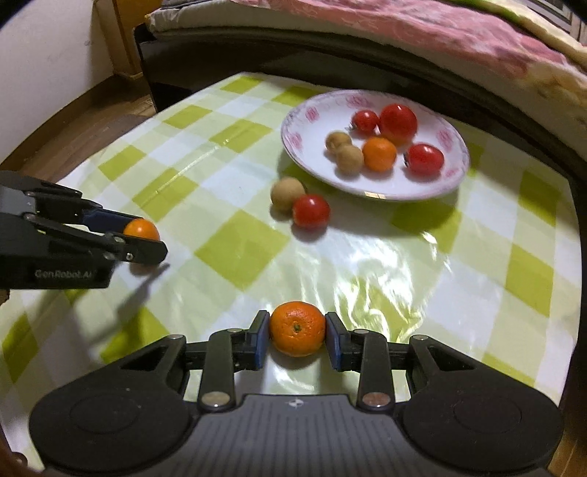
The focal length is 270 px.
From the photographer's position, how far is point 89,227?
0.520 feet

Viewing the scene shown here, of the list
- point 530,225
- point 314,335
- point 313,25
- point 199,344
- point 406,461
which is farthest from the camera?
point 313,25

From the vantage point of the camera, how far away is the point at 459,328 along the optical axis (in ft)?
0.526

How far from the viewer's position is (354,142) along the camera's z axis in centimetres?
26.3

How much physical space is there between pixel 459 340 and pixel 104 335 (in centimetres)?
25.9

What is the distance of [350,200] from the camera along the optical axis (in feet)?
0.745

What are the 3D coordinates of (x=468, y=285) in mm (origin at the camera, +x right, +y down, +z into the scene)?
(130, 23, 176)

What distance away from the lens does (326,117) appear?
0.275 metres

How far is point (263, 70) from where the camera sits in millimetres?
398

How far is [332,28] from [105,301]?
16.31 inches

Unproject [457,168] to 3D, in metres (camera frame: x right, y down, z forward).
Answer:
(0.144, -0.077, 0.204)

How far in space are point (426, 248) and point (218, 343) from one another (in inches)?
6.79

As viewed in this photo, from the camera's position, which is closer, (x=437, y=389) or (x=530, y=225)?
(x=437, y=389)

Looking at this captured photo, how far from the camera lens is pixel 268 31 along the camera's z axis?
1.131 ft

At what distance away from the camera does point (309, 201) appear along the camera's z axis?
199mm

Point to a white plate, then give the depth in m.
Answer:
[385,184], 0.229 m

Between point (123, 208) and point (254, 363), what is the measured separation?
230 millimetres

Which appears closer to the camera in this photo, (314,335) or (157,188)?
(314,335)
